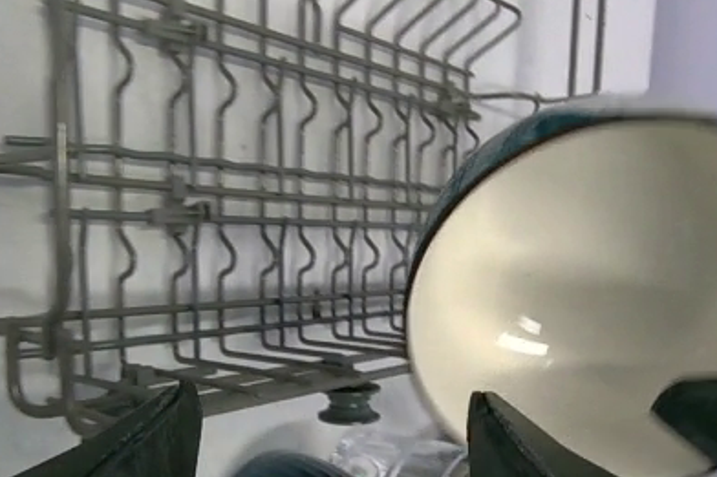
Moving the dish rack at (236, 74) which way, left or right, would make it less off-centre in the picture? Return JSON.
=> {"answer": "right"}
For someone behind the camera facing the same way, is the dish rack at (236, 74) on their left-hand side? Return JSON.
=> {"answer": "yes"}
